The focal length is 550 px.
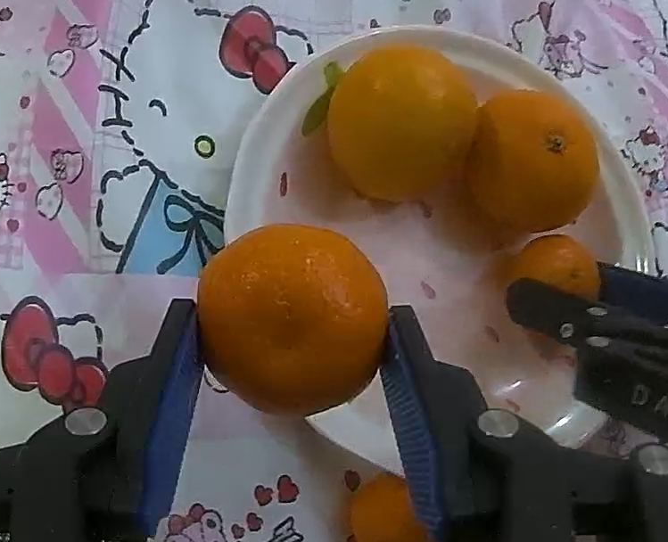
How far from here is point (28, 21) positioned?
0.187 meters

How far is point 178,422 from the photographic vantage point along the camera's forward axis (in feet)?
0.314

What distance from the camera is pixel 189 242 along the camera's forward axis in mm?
200

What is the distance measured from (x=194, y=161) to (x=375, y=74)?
0.261ft

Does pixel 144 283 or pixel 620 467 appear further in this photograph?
pixel 144 283

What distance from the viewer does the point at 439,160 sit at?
203 mm

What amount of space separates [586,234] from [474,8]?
13.0cm

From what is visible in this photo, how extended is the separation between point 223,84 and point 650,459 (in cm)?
21.1

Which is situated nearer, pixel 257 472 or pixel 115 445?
pixel 115 445

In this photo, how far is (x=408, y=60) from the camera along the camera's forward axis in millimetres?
193

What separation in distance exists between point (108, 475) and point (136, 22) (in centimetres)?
20.1

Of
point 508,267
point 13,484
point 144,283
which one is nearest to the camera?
point 13,484

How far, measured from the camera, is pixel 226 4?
0.750 feet

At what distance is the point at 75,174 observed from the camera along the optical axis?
0.184 metres

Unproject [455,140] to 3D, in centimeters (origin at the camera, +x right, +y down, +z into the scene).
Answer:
(4.7, -4.9, 20.4)

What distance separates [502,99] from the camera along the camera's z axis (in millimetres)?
218

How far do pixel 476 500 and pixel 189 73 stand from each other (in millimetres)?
205

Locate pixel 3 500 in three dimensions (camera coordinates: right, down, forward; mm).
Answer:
(-47, 36, 65)

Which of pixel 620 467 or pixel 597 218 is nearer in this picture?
pixel 620 467

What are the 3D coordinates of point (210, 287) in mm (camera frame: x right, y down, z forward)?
(-25, 4, 112)

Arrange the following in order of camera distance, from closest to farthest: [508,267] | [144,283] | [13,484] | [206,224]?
[13,484] < [144,283] < [206,224] < [508,267]

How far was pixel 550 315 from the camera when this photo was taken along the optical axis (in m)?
0.195

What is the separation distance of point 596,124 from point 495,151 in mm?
79
